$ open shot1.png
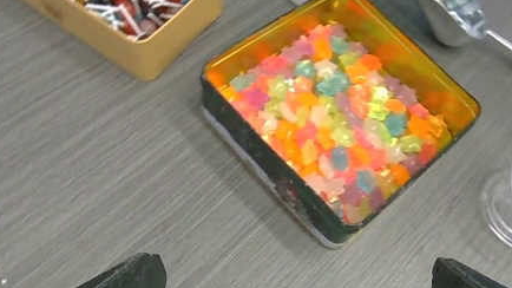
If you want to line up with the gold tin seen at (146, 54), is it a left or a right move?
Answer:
left
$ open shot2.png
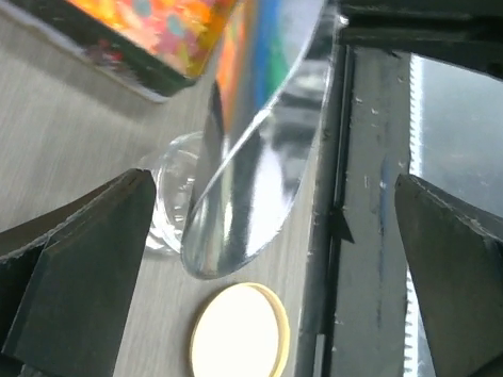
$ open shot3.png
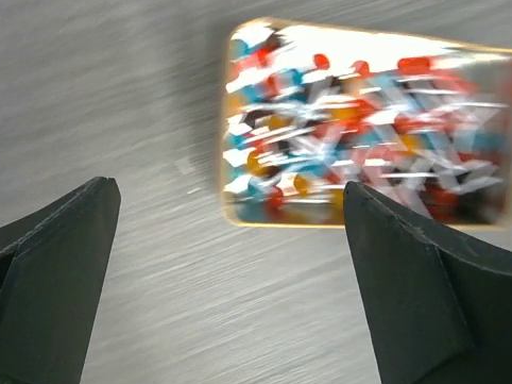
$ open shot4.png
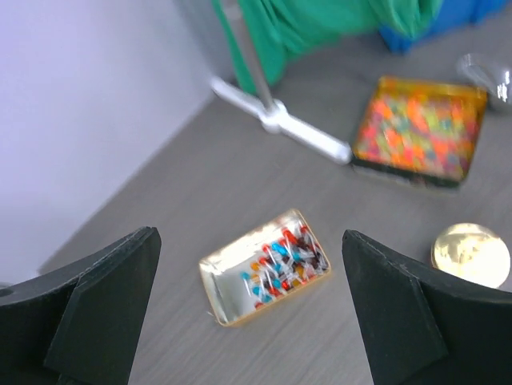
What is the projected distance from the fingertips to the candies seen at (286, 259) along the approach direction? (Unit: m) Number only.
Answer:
0.172
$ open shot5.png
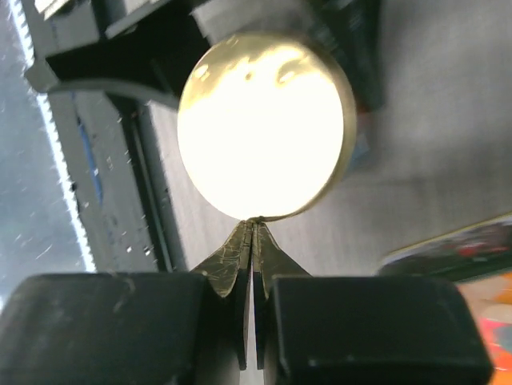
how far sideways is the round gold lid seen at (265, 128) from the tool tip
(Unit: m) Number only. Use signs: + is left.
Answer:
-0.006
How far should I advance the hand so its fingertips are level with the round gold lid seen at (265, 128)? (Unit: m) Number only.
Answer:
0.023
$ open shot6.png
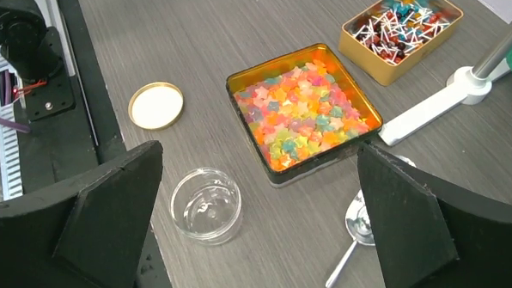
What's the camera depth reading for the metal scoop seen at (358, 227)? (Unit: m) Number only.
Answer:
0.405
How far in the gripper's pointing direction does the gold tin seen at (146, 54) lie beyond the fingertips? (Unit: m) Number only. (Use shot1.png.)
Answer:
0.244
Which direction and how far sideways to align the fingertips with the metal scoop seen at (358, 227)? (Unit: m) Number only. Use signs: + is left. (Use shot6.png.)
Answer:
-0.116
